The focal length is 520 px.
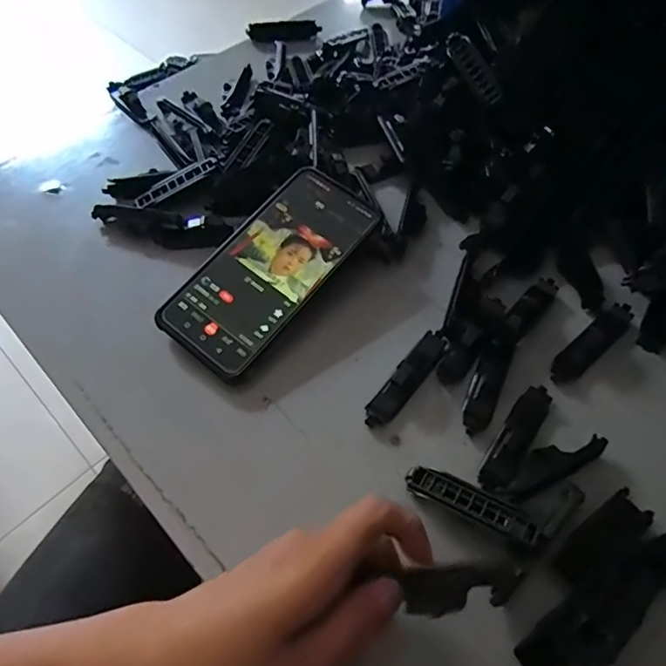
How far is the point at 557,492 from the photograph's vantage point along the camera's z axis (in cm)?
29.7

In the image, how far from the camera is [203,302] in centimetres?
36.3

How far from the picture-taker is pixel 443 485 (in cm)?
29.8

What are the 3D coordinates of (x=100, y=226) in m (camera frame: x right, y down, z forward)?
(-0.194, -0.089, 0.431)

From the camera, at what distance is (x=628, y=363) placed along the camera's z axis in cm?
35.1

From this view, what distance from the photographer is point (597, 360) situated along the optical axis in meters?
0.354

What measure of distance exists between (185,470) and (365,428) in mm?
114

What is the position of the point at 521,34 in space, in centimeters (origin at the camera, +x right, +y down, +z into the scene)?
(15.8, -24.9, 43.0)

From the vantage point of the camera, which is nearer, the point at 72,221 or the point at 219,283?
the point at 219,283

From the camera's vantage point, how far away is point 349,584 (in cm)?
22.7

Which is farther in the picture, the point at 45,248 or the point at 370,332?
the point at 45,248

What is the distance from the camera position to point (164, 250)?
16.06 inches

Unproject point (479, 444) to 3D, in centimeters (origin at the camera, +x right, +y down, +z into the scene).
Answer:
(9.2, 7.0, 32.3)

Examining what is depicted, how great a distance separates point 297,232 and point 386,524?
22.4 cm

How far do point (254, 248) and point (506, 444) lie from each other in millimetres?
218

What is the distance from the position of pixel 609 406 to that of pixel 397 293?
16.0 cm

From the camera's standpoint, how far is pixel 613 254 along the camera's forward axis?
386mm

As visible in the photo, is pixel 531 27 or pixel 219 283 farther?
pixel 531 27

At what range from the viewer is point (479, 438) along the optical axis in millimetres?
325

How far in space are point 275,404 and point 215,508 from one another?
0.074 m

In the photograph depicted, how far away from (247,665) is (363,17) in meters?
0.652

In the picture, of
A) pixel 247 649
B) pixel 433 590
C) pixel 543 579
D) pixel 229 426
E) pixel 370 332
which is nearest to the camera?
pixel 247 649

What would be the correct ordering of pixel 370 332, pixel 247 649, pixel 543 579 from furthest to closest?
pixel 370 332 → pixel 543 579 → pixel 247 649
